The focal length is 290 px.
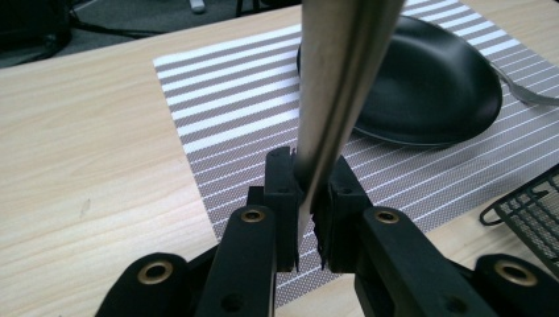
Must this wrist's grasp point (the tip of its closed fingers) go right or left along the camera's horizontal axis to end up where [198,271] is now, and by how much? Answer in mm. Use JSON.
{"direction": "left", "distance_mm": 28}

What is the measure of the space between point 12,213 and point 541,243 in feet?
1.334

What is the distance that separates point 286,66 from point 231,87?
7.2 cm

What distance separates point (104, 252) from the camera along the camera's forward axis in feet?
0.708

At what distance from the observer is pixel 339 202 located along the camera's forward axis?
0.079 m

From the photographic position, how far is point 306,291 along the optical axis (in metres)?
0.205

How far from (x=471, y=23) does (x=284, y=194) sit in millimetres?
464

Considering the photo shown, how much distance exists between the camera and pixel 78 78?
32.0cm

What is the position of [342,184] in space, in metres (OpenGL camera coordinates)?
(0.018, -0.007, -0.083)

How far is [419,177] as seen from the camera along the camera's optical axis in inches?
10.16

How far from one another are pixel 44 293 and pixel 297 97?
26.9 cm

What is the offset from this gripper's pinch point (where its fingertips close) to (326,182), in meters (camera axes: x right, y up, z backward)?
(0.004, 0.000, 0.030)

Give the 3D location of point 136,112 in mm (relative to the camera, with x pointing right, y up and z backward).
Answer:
(-147, 47, -293)

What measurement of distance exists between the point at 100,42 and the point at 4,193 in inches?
55.39

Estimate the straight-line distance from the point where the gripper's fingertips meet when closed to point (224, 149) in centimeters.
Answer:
16.8

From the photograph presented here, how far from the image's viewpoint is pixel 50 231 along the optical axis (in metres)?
0.224

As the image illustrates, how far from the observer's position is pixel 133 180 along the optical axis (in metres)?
0.251

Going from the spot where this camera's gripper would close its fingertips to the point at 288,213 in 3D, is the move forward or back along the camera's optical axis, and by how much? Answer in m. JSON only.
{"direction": "back", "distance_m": 0.034}

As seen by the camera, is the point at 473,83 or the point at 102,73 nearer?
the point at 473,83

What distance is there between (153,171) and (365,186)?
0.189m

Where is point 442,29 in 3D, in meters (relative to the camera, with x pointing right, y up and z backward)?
(0.193, 0.153, -0.337)

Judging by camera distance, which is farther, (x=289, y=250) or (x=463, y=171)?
(x=463, y=171)

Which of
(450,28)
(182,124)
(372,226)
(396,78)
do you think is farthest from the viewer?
(450,28)

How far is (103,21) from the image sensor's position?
1.447 metres

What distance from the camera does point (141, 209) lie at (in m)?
0.236

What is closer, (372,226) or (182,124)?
(372,226)

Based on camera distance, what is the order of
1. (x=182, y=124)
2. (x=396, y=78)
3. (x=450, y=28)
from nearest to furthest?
(x=182, y=124)
(x=396, y=78)
(x=450, y=28)
